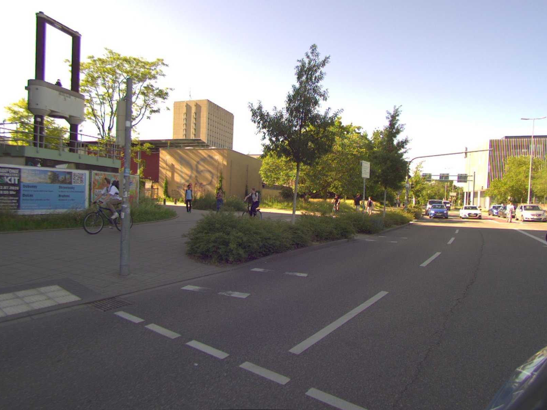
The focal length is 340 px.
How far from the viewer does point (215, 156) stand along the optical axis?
3538cm

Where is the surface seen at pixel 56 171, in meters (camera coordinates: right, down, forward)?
(-8.50, -1.28, 12.85)

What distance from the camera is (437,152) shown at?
28.7 m

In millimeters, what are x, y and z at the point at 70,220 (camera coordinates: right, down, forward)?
(-6828, 510, 11042)

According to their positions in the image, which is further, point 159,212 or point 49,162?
point 159,212

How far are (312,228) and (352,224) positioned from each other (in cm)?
259

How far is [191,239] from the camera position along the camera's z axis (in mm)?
8484

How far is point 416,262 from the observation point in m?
8.58

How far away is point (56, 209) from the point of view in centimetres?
1290

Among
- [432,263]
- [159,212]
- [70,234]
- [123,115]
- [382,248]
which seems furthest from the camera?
[159,212]

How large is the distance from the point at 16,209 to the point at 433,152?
1122 inches

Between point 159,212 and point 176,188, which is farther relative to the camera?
point 176,188

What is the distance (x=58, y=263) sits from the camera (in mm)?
6393

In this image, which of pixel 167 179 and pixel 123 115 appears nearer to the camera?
pixel 123 115

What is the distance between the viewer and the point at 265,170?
31.3m

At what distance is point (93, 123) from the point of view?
41.7m

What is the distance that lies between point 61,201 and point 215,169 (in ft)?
74.4

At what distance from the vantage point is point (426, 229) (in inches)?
784

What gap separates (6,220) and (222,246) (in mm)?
7278

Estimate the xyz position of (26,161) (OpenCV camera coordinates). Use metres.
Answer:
(-9.69, -1.67, 12.80)

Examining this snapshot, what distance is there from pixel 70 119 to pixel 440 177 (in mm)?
69595

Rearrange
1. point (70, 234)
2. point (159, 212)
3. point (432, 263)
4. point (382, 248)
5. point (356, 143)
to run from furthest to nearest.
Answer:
point (356, 143) > point (159, 212) > point (382, 248) > point (70, 234) > point (432, 263)

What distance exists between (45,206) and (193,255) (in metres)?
8.24
